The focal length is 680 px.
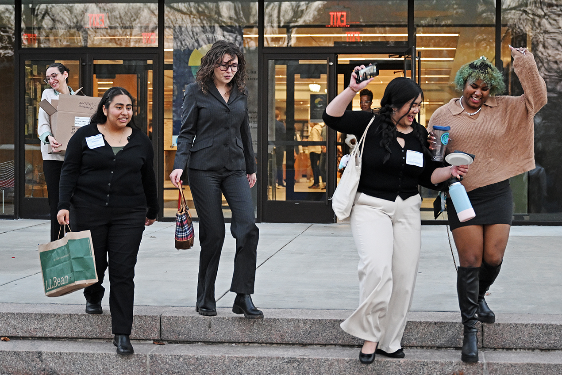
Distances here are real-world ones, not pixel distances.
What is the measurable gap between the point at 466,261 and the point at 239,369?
5.21 feet

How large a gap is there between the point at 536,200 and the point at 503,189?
6.20 meters

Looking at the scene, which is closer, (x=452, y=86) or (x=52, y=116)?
(x=52, y=116)

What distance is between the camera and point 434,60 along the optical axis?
397 inches

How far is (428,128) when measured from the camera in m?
4.44

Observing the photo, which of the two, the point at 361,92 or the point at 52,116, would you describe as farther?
the point at 361,92

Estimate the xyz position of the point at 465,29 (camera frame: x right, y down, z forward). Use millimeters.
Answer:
(2724, -2332, 10085)

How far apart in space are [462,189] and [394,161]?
429 millimetres

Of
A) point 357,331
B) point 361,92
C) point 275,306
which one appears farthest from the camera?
point 361,92

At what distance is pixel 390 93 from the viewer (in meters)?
4.12

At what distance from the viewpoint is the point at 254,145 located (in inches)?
409

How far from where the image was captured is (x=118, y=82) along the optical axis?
1066 cm

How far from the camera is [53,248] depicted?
4.26 m

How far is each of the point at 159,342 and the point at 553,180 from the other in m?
7.22

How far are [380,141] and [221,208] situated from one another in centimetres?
121

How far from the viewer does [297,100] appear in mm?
10240

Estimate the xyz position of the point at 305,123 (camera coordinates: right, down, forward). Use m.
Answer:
(0.36, -0.97, 10.27)

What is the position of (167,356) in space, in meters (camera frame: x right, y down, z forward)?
(-0.73, 1.09, 4.41)

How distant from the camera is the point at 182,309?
16.0 feet

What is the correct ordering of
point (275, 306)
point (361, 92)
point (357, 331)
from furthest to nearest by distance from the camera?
point (361, 92)
point (275, 306)
point (357, 331)

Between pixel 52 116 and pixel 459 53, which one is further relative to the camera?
pixel 459 53

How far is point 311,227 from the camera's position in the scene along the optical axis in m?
9.95

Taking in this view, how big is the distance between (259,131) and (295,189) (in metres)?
1.03
